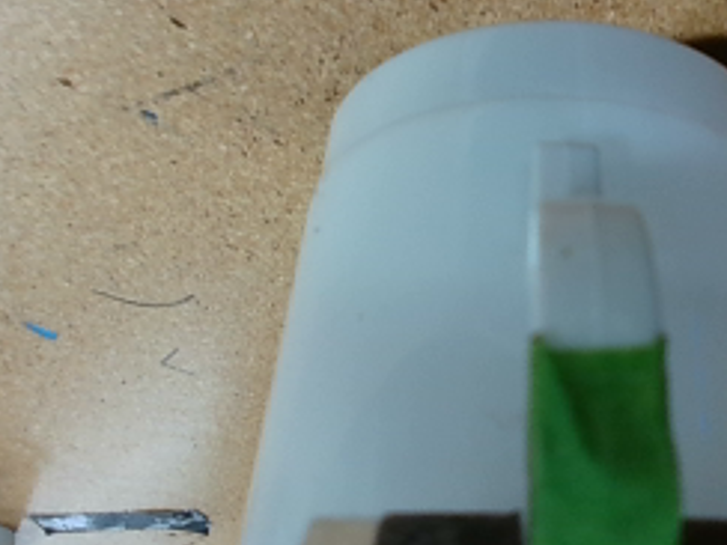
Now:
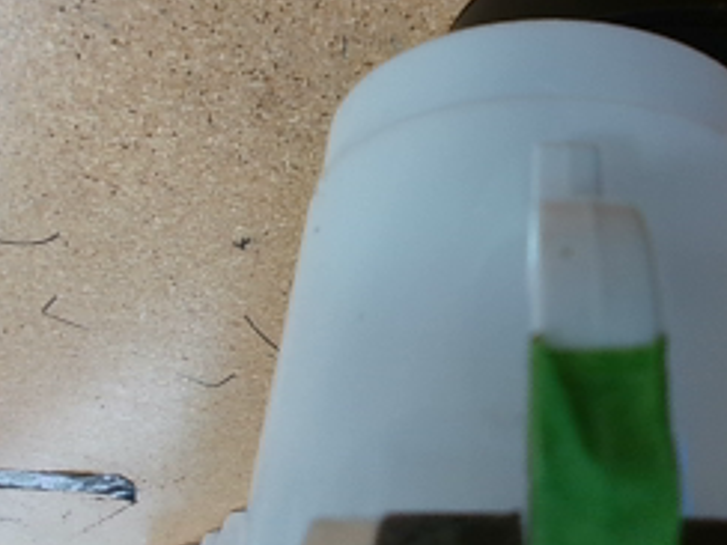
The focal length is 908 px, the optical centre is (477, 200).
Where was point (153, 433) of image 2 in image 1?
[236, 467]
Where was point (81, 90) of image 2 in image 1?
[239, 179]
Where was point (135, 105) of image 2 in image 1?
[281, 188]
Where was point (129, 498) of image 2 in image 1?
[201, 532]
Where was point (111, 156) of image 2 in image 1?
[253, 228]
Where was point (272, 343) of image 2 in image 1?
hidden
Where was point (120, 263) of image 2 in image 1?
[240, 316]
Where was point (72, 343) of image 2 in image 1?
[182, 389]
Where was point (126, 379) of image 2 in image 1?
[223, 418]
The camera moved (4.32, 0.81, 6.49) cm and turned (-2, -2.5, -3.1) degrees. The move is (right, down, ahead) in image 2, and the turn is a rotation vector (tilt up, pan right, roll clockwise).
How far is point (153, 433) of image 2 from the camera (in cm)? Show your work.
Match in image 1: (236, 467)
Lens distortion: small
Without the rotation = (236, 467) rotated by (2, 2.5, 3.1) degrees = (267, 418)
Shift in x = 267 - 153 = 114 px
Pixels from centre = 267 - 477 = -210 px
Depth = (focal length * move right - pixels from centre * move ahead) / shift = (908 * 4.32 - (-210) * 6.49) / 114 = (3922.56 - (-1362.9)) / 114 = 5285.46 / 114 = 46.4 cm
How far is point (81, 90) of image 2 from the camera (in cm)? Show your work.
Match in image 1: (239, 179)
Lens distortion: small
Without the rotation = (239, 179) rotated by (2, 2.5, 3.1) degrees = (283, 136)
Shift in x = 283 - 81 = 202 px
Pixels from centre = 283 - 477 = -194 px
Depth = (focal length * move right - pixels from centre * move ahead) / shift = (908 * 4.32 - (-194) * 6.49) / 202 = (3922.56 - (-1259.06)) / 202 = 5181.62 / 202 = 25.7 cm
